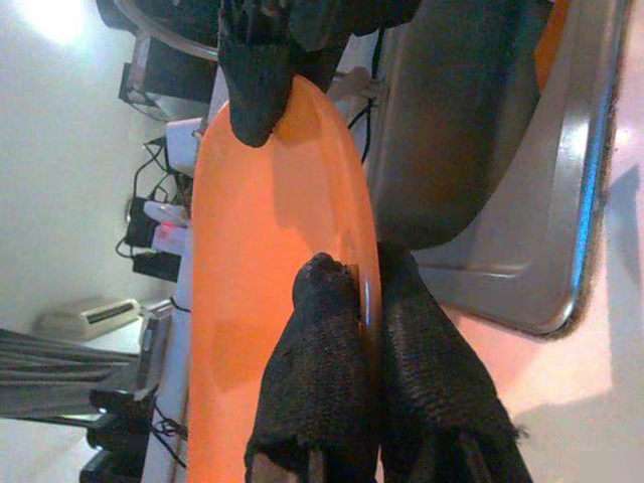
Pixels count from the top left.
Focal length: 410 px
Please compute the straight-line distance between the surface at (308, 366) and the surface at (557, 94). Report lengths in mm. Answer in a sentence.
They're about 167 millimetres apart.
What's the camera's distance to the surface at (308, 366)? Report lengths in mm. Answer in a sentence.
I'd say 62 millimetres.
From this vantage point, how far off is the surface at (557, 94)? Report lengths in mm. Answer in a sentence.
It's 169 millimetres away.
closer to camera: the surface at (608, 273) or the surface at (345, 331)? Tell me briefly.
The surface at (345, 331), I think.
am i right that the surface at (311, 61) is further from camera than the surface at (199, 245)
No
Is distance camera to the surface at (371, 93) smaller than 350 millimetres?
No
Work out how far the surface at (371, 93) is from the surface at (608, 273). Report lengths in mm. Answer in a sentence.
That's roughly 485 millimetres.
